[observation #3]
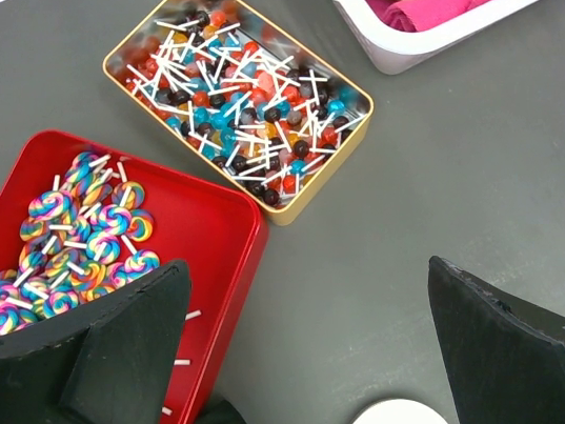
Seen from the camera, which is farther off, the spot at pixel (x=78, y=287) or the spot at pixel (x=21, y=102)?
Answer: The spot at pixel (x=21, y=102)
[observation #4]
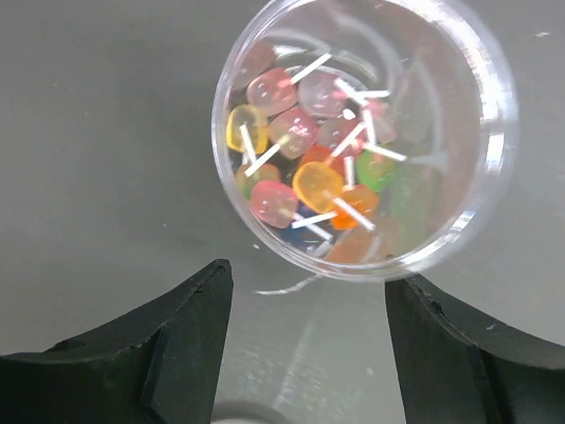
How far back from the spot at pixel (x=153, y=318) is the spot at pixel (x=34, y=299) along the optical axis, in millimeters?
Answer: About 110 millimetres
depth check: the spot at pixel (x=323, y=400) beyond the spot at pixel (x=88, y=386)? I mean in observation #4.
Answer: Yep
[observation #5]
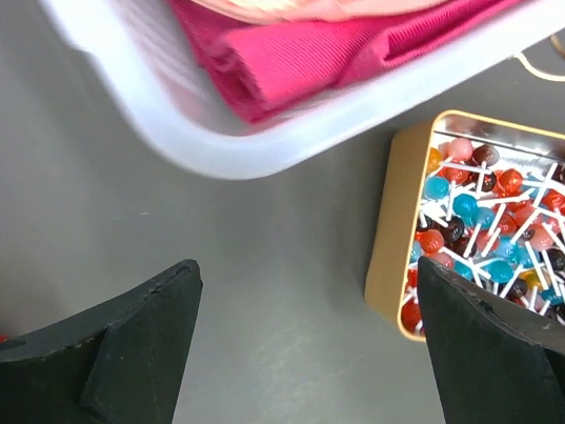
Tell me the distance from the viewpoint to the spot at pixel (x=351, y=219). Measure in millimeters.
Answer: About 248 millimetres
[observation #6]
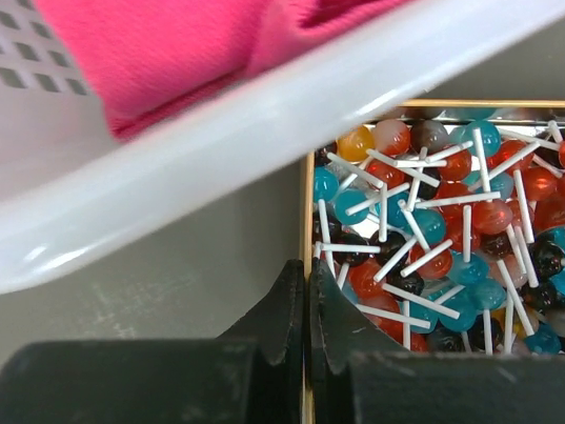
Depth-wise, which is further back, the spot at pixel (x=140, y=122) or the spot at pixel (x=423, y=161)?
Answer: The spot at pixel (x=423, y=161)
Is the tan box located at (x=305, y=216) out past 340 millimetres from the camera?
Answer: Nope
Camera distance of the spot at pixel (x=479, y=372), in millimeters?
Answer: About 31 millimetres
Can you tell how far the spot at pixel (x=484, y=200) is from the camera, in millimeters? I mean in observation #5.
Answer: About 238 millimetres
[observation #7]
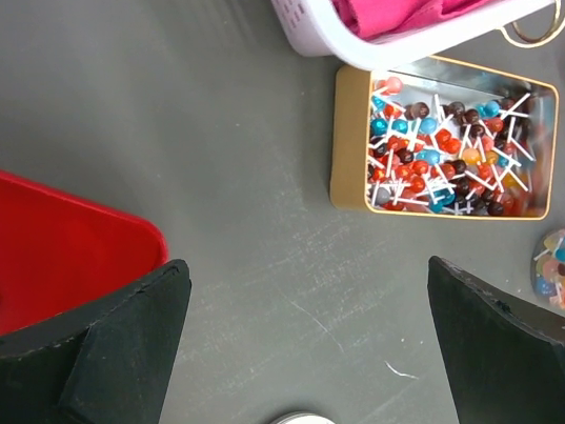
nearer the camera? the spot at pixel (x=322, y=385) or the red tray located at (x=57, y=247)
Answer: The red tray located at (x=57, y=247)
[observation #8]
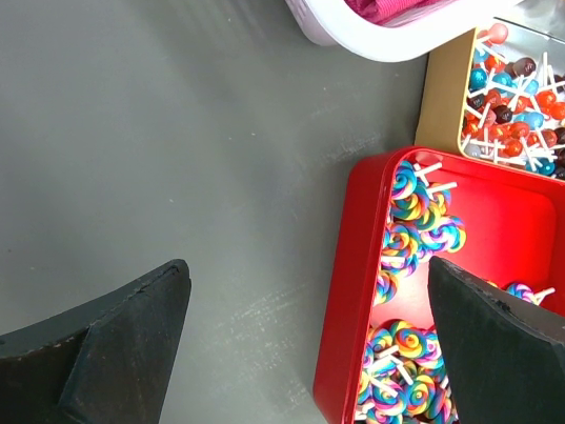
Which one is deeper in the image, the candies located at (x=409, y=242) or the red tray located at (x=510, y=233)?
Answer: The red tray
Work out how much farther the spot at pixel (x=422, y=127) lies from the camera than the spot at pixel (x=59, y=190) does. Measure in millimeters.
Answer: About 41 millimetres
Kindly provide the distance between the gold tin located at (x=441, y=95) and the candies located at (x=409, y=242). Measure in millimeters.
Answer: About 98 millimetres
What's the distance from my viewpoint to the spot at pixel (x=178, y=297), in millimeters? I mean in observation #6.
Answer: About 173 millimetres
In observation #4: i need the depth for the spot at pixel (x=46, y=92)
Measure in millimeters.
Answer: About 195 millimetres
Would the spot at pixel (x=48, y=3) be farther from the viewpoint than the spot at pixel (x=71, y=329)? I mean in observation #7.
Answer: Yep
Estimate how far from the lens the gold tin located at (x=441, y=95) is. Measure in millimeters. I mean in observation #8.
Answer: About 262 millimetres
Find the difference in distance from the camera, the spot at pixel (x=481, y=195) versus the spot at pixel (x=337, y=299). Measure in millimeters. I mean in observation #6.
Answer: About 54 millimetres
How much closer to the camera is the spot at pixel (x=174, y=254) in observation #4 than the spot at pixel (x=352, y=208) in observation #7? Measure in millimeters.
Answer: 93 millimetres
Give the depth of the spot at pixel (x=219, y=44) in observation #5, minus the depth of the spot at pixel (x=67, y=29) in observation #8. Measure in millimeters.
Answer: -55 millimetres
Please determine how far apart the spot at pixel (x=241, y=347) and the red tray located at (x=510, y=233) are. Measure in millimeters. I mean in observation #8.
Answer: About 219 millimetres
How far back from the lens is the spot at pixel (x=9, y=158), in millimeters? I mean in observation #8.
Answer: About 231 millimetres
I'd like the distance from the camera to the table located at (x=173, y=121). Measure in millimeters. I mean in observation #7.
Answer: About 278 millimetres
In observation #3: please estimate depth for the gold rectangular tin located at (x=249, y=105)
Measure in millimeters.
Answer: About 355 millimetres
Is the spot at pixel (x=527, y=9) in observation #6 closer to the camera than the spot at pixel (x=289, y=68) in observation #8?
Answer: Yep
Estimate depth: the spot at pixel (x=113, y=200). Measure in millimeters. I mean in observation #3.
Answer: About 348 millimetres
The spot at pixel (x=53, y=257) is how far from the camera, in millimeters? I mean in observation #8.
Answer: About 236 millimetres
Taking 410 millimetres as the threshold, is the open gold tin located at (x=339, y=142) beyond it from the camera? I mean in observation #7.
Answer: Nope
